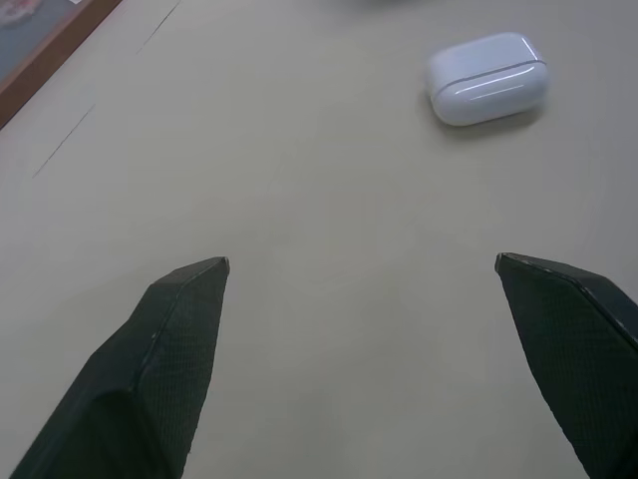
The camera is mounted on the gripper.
- i need the depth for the point at (596, 445)
- 6.5cm
- How far is the point at (473, 59) located from the point at (565, 337)?
- 16.1cm
- From this vantage point, how far off is the point at (494, 89)?
- 18.1cm
